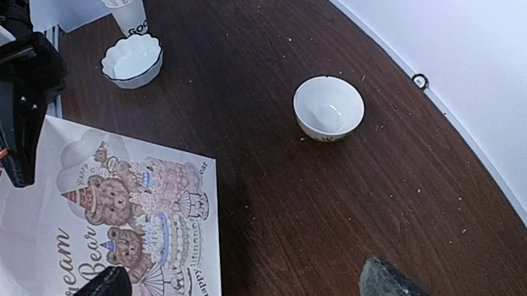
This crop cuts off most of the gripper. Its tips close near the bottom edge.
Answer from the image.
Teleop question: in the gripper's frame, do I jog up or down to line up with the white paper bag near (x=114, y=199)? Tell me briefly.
You'd move down.

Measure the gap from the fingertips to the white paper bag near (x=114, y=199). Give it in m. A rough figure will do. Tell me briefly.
The white paper bag is 0.25 meters away.

